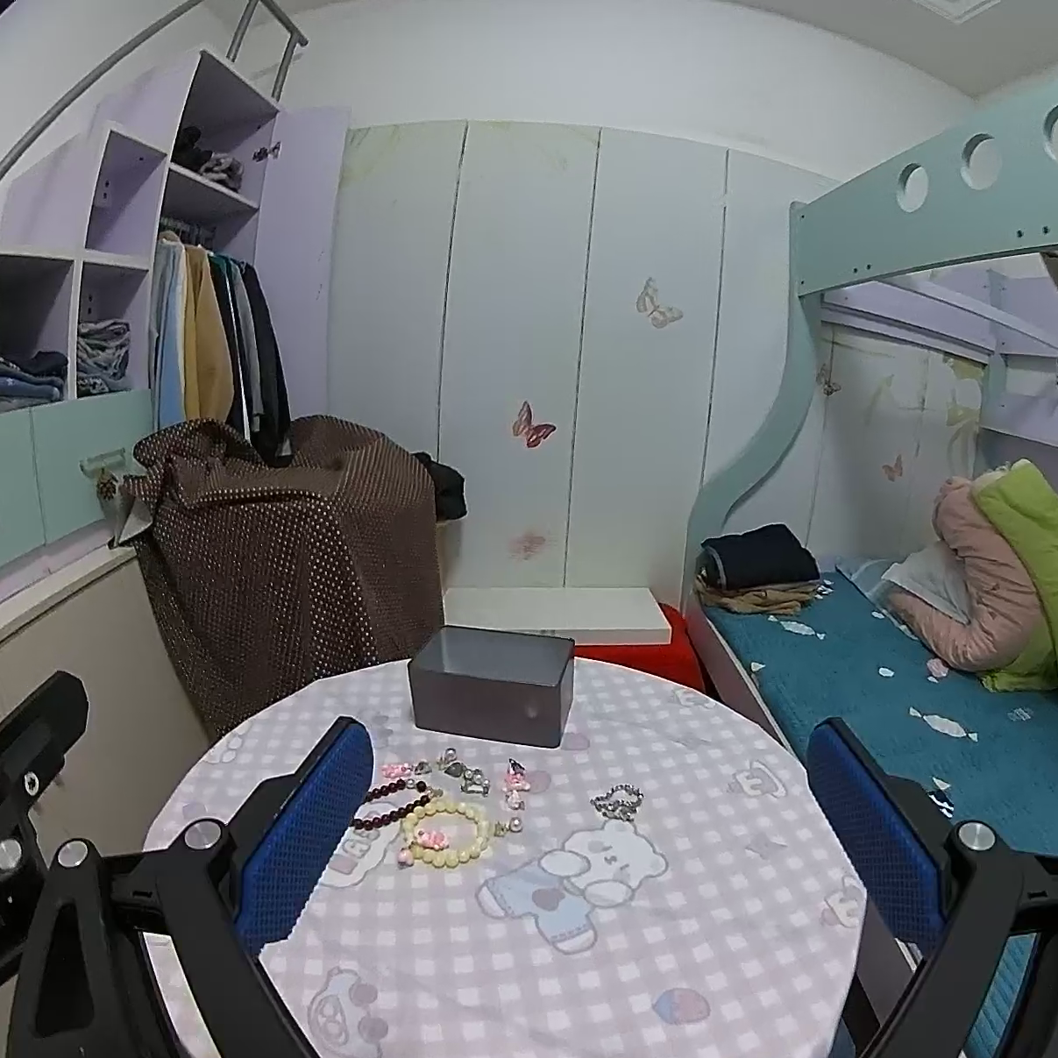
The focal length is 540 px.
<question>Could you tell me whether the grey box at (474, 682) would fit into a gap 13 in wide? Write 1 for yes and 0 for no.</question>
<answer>1</answer>
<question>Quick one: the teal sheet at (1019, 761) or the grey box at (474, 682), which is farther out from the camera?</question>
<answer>teal sheet</answer>
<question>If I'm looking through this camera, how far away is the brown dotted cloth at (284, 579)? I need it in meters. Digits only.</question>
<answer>0.817</answer>
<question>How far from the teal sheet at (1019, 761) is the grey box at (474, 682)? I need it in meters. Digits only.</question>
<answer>1.063</answer>
